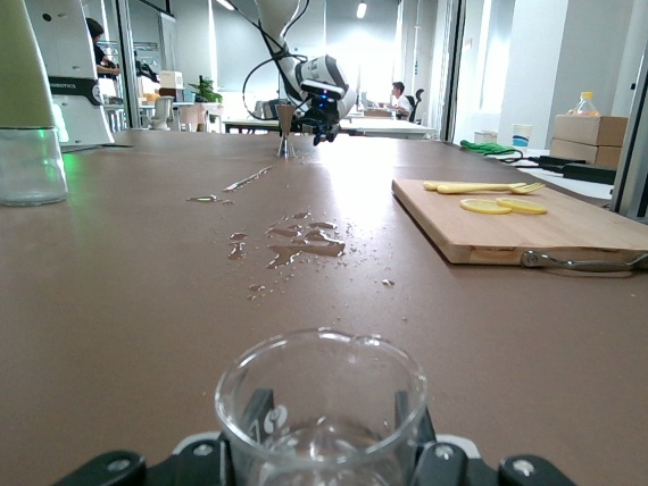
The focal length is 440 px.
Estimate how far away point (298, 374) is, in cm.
15.1
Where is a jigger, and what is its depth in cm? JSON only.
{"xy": [287, 109], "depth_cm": 94.3}
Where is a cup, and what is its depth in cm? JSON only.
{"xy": [320, 407], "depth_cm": 15.0}
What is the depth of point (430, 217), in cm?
43.6
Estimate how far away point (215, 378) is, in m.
0.202
